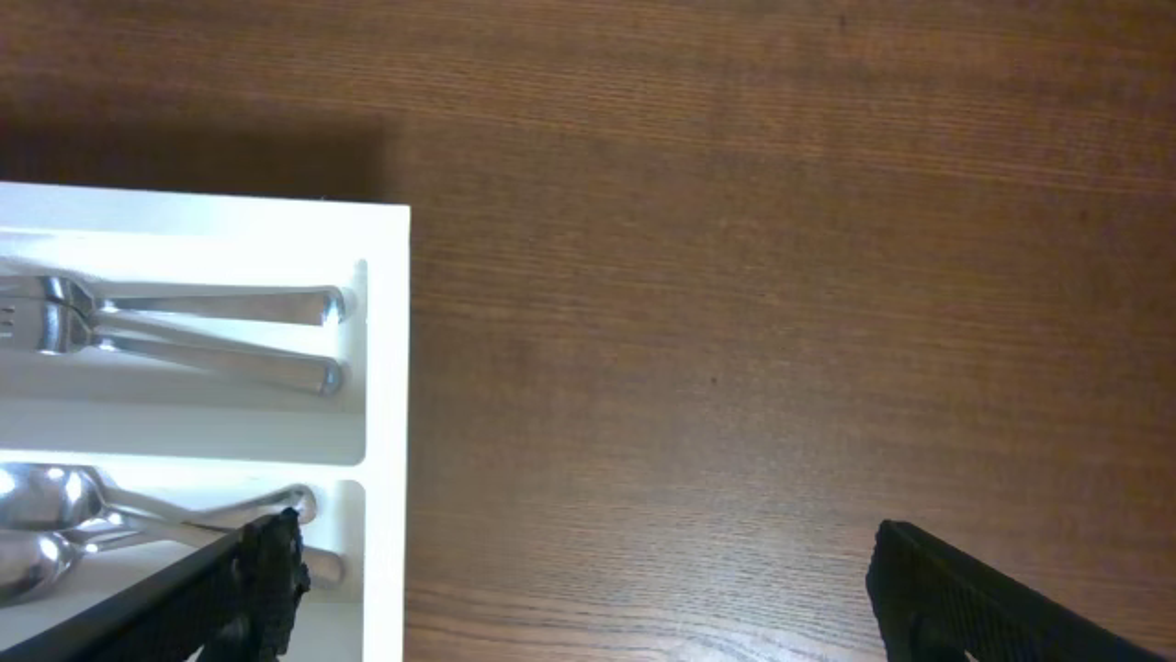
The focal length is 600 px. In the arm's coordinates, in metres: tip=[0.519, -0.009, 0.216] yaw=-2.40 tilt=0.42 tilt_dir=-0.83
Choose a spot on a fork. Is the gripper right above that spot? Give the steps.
Fork: pixel (43, 324)
Where the gripper would land: (584, 394)
Offset right in the picture ≈ -0.272 m
Offset up in the picture ≈ 0.036 m
Picture right, in the arm's axes = (cos(yaw), sin(yaw)) = (cos(-2.40), sin(-2.40)) = (-0.737, -0.675)
Picture up, in the arm's axes = (-sin(yaw), cos(yaw)) = (0.675, -0.737)
Move = offset right × picture right + offset up × picture up = -0.272 × (-0.737, -0.675) + 0.036 × (0.675, -0.737) = (0.225, 0.157) m
Goal = tip + move = (0.519, -0.009) + (0.225, 0.157) = (0.744, 0.148) m
Distance to move = √(0.225² + 0.157²) = 0.274 m
Lined up (within 0.02 m)? 0.274 ≥ 0.02, so no
